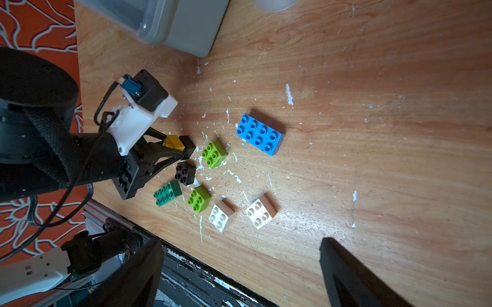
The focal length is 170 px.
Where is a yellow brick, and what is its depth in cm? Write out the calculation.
Location: (172, 141)
Edge pixels: (165, 139), (183, 144)
Apparent size = √((183 - 165)² + (144 - 139)²) = 19 px
Actual size ≈ 3.3 cm
Depth = focal length × actual size / apparent size = 170 × 3.3 / 19 = 29.5 cm
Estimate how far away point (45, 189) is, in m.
0.186
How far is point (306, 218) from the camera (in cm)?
23.1
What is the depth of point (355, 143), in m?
0.197
